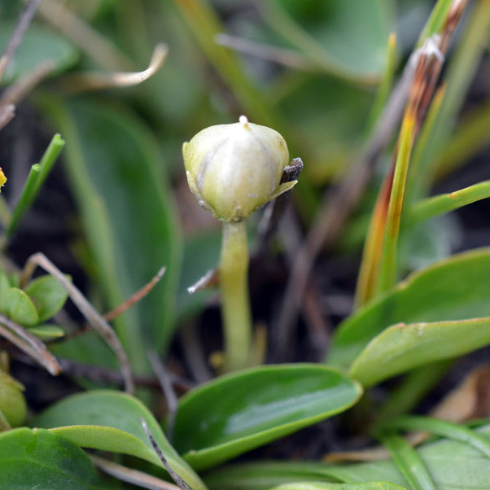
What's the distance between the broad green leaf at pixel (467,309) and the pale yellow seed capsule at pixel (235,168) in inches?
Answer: I'd say 1.2 inches.
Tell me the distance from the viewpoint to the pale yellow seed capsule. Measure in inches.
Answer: About 2.4 inches from the camera.
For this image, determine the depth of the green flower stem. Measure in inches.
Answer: Approximately 3.0 inches.
